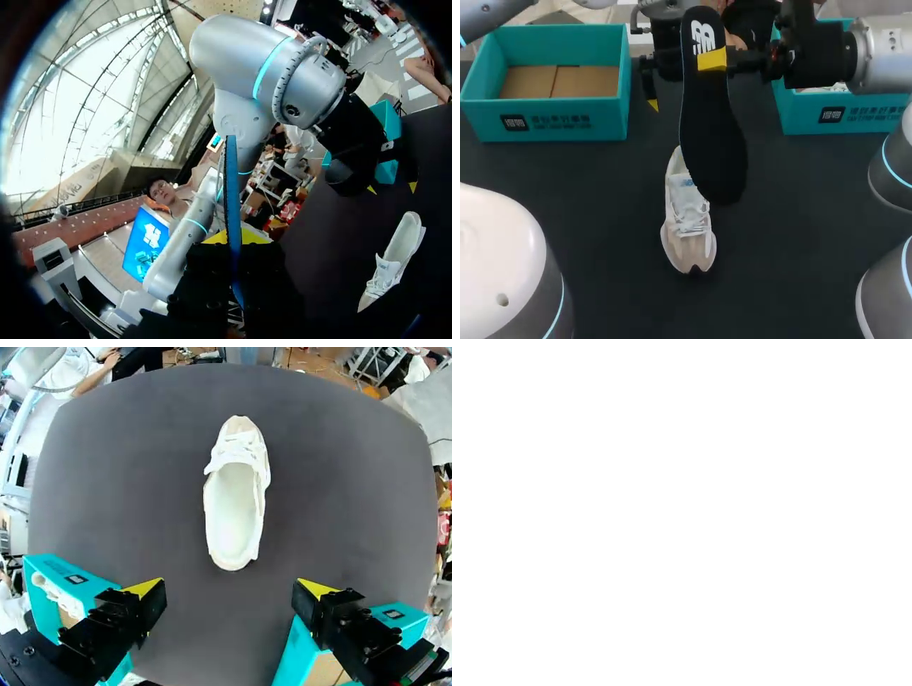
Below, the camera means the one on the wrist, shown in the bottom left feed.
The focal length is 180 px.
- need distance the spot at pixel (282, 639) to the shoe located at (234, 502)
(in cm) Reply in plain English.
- Measured in 3D, the distance from the spot at pixel (282, 639) to the shoe located at (234, 502) is 32.8 centimetres.
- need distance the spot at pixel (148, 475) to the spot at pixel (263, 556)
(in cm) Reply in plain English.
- Measured in 3D, the distance from the spot at pixel (148, 475) to the spot at pixel (263, 556) is 30.6 centimetres.
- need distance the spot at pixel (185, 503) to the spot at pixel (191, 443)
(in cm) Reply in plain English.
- Measured in 3D, the distance from the spot at pixel (185, 503) to the spot at pixel (191, 443) is 13.7 centimetres.
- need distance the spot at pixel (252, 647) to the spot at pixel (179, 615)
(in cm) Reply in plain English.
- Measured in 3D, the distance from the spot at pixel (252, 647) to the spot at pixel (179, 615) is 18.0 centimetres.
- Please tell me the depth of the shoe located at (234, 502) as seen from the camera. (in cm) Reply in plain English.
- The z-distance from the camera to the shoe located at (234, 502) is 26.3 centimetres.
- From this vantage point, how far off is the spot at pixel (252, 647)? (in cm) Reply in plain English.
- Looking through the camera, the spot at pixel (252, 647) is about 33.0 centimetres away.
